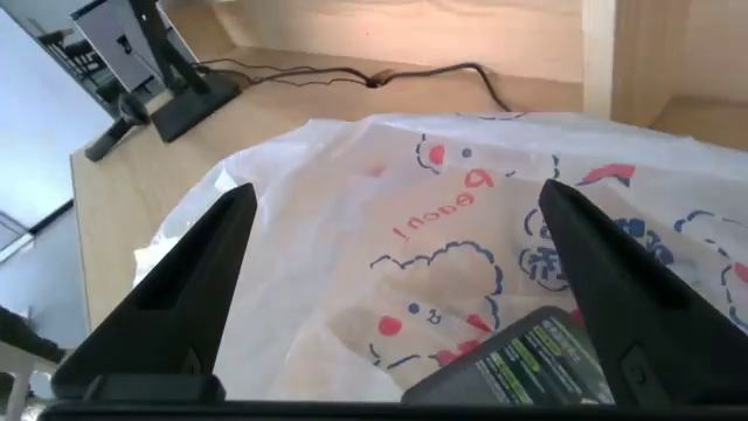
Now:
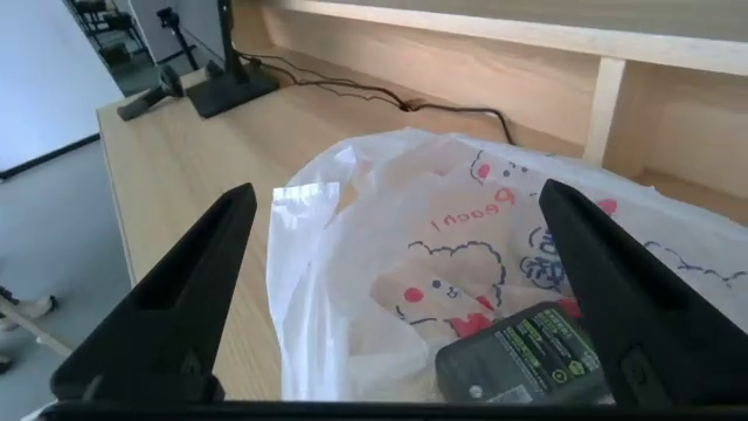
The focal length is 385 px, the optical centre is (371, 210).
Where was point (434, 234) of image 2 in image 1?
[401, 243]
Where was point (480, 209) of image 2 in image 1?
[450, 203]
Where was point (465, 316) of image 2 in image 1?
[455, 347]
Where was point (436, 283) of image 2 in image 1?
[413, 308]
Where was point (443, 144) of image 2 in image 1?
[366, 132]
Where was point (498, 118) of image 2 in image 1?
[478, 73]
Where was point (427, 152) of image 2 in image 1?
[345, 149]
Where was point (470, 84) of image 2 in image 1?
[437, 39]
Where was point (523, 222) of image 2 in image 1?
[511, 207]
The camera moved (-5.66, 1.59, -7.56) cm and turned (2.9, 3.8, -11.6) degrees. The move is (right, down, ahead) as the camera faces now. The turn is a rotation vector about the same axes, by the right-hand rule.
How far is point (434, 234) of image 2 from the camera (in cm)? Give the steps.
Same point in image 1: (401, 243)
Lens distortion: small
Without the rotation = (401, 243) rotated by (-2.9, -3.8, 11.6) degrees = (366, 265)
Shift in x = 366 − 434 = -68 px
Pixels from centre = 366 − 371 = -5 px
Depth = (focal length × move right − pixels from centre × move ahead) / shift = (385 × (-5.66) − (-5) × (-7.56)) / (-68) = (-2179.1 − 37.8) / (-68) = -2216.9 / (-68) = 32.6 cm
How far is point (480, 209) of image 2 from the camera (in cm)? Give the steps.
Same point in image 1: (450, 203)
Lens distortion: small
Without the rotation = (450, 203) rotated by (-2.9, -3.8, 11.6) degrees = (422, 236)
Shift in x = 422 − 480 = -58 px
Pixels from centre = 422 − 371 = 51 px
Depth = (focal length × move right − pixels from centre × move ahead) / shift = (385 × (-5.66) − 51 × (-7.56)) / (-58) = (-2179.1 − (-385.56)) / (-58) = -1793.54 / (-58) = 30.9 cm
